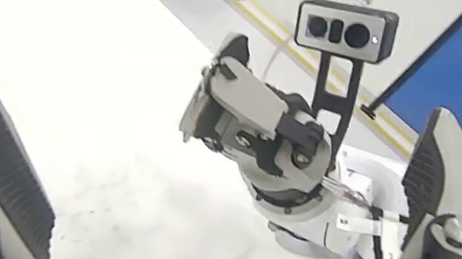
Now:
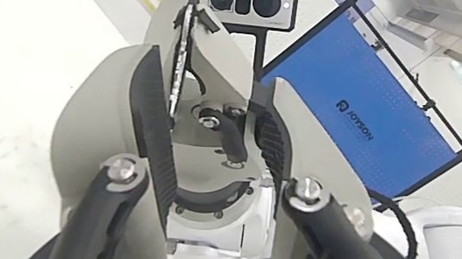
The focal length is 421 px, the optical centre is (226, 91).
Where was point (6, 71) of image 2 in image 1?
[118, 112]
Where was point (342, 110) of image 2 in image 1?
out of view
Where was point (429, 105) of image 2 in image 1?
out of view
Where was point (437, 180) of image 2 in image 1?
out of view
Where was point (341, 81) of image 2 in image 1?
out of view
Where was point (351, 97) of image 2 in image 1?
out of view
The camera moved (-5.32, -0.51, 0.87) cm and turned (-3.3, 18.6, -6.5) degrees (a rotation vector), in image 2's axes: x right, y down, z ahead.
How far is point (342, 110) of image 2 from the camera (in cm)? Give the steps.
In image 1: out of view, so can't triangulate
Depth by eye ≈ 330.6 cm
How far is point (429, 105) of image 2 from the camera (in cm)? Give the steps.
In image 1: out of view, so can't triangulate
Depth by eye ≈ 332.6 cm
